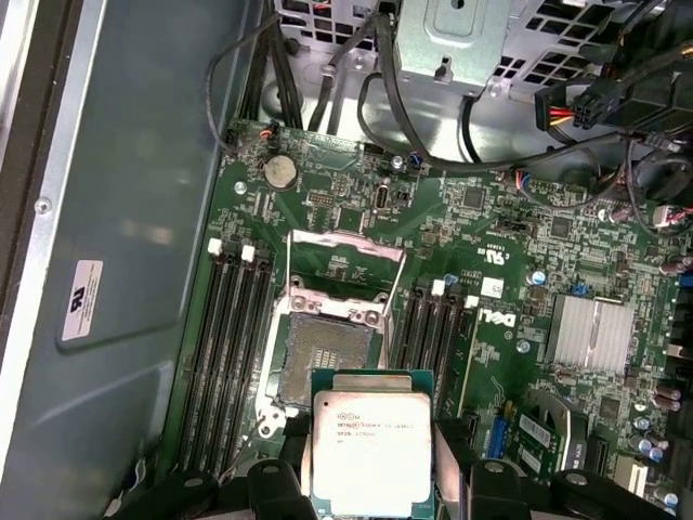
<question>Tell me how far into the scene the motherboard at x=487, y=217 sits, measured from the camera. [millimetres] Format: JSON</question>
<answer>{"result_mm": 272}</answer>
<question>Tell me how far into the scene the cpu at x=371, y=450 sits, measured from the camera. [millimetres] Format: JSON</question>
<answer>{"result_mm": 152}</answer>
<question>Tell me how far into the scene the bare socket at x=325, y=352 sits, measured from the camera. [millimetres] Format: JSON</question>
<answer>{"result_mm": 267}</answer>
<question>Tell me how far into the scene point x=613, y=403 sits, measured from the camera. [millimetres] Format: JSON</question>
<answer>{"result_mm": 267}</answer>
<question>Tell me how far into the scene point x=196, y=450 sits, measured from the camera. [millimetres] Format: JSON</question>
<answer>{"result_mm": 266}</answer>
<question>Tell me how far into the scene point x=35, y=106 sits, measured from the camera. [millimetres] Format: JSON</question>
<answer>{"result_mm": 123}</answer>
